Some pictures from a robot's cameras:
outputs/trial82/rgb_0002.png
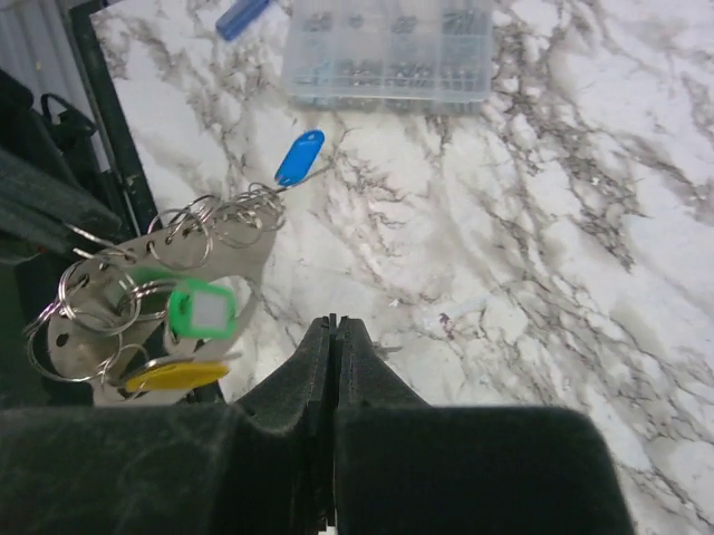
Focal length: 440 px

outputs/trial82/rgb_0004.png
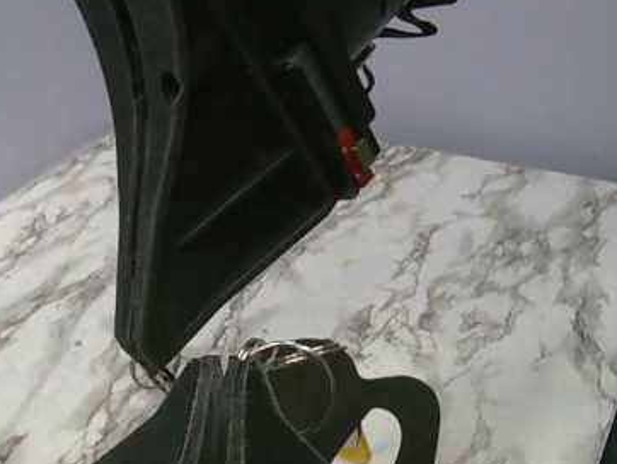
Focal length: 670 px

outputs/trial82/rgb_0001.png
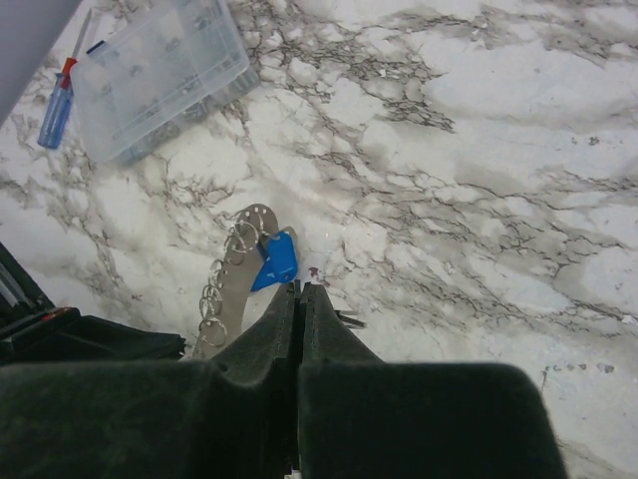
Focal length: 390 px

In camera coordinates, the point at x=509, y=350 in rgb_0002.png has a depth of 38 cm.
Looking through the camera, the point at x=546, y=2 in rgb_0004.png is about 72 cm away.
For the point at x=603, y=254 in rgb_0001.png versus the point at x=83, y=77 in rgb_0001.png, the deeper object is the point at x=83, y=77 in rgb_0001.png.
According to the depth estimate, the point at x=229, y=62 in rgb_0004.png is 20 cm from the camera.
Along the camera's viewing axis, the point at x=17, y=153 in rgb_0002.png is 15 cm out.
